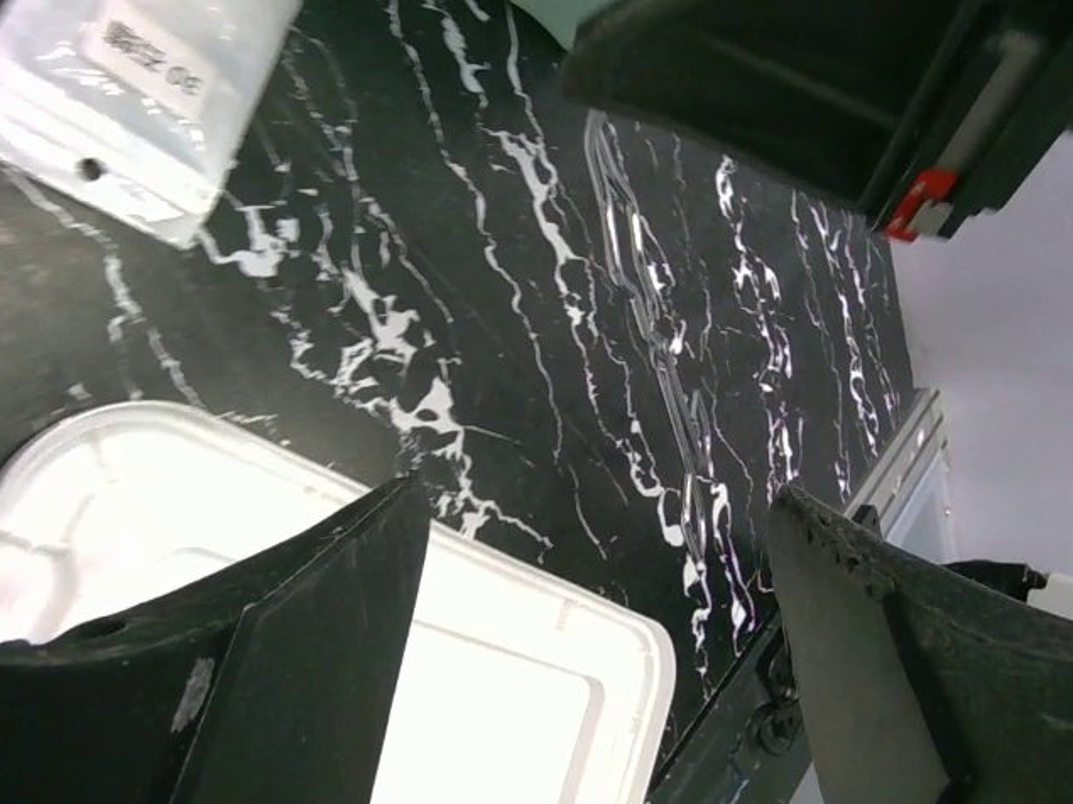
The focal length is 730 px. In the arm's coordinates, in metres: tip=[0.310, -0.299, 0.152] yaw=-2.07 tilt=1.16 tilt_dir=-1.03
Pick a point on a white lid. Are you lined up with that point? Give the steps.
White lid: pixel (146, 494)
Where the gripper would land if lowered straight down: (298, 477)
Gap right in the picture ~ -0.042 m
Gap up in the picture ~ -0.003 m
Picture right, in the arm's axes = (cos(yaw), sin(yaw)) = (cos(-2.07), sin(-2.07)) = (-0.479, -0.878)
Picture up, in the arm's axes = (-sin(yaw), cos(yaw)) = (0.878, -0.479)
Move = gap right * picture right + gap up * picture up = -0.042 * (-0.479, -0.878) + (-0.003) * (0.878, -0.479) = (0.017, 0.038) m
Target = tip + move = (0.310, -0.299) + (0.017, 0.038) = (0.327, -0.261) m
Distance to move = sqrt(0.017**2 + 0.038**2) = 0.042 m
Lined up (within 0.02 m)? 0.042 >= 0.02, so no
